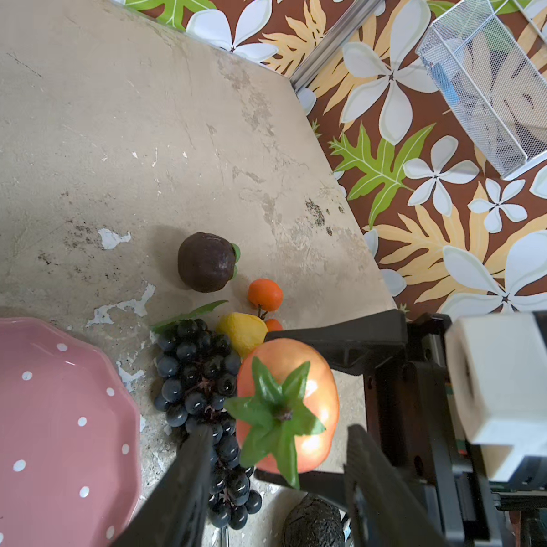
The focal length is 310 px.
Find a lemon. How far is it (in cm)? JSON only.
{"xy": [242, 331], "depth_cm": 30.8}
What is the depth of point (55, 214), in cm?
27.5
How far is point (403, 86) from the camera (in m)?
0.67
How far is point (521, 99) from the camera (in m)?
0.55
